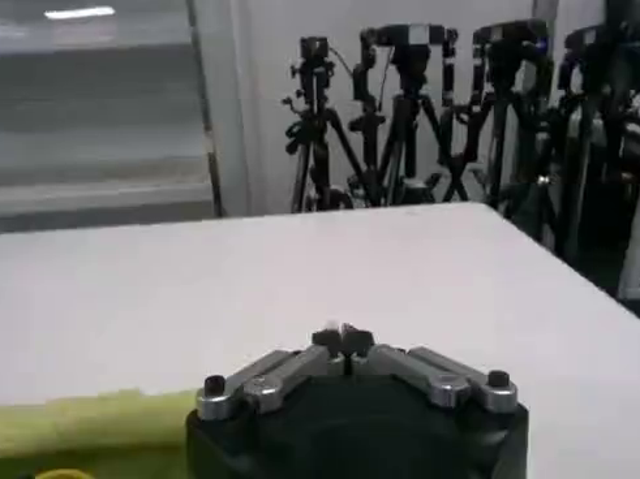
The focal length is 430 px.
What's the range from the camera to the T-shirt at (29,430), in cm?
26.9 centimetres

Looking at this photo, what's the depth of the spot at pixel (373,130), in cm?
116.1 centimetres

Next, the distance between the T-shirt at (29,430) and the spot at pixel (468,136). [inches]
53.3 inches

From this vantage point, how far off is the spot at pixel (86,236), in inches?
24.1 inches

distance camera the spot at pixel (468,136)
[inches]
53.8 inches

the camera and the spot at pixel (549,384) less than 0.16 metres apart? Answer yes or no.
no

